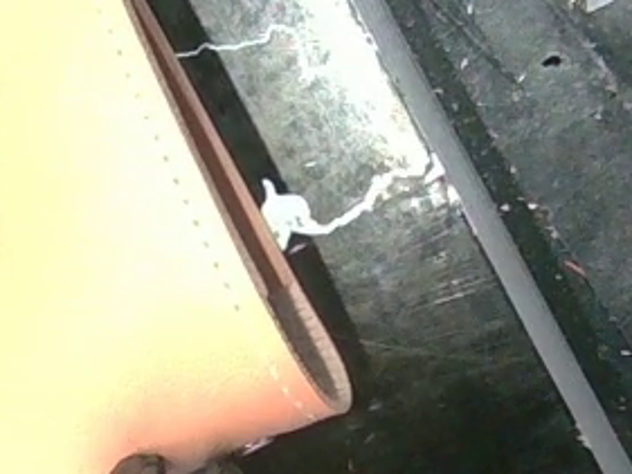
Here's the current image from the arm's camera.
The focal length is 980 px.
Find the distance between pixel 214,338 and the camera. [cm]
approx. 12.9 cm
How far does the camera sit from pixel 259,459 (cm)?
approx. 14.7 cm
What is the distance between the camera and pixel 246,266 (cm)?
approx. 12.7 cm
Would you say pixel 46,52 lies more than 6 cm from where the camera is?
yes
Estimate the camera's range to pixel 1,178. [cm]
approx. 13.6 cm
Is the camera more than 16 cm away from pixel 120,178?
no
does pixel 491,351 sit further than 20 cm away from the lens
no
